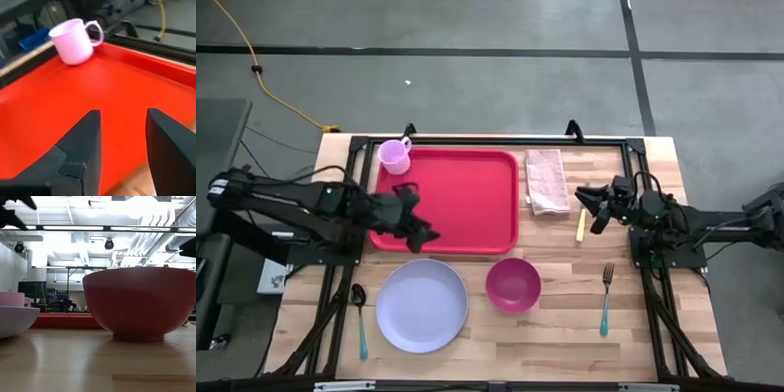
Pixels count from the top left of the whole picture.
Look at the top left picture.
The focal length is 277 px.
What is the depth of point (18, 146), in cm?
48.1
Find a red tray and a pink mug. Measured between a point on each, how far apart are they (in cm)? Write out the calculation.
Red tray: pixel (99, 101), depth ≈ 50.4 cm
Pink mug: pixel (72, 39), depth ≈ 63.5 cm
Gap in the image plane ≈ 14.2 cm
Depth gap = 63.5 − 50.4 = 13.1 cm
Straight-line distance = √(gap in the image plane² + depth gap²) = √(14.2² + 13.1²) = 19.3 cm
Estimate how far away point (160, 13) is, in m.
3.08
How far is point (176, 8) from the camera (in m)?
3.02
